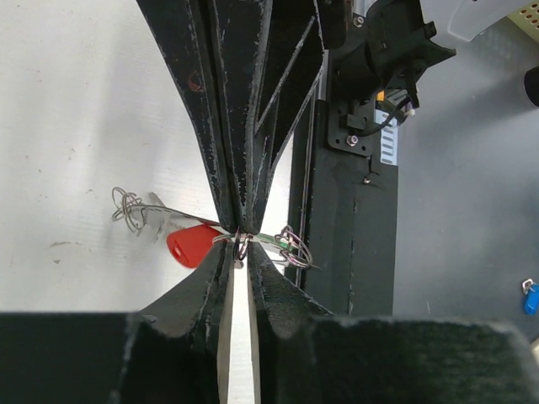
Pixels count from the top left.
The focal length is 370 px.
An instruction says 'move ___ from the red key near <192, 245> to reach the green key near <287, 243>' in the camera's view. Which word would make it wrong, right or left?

left

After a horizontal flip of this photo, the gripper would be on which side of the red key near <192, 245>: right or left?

left

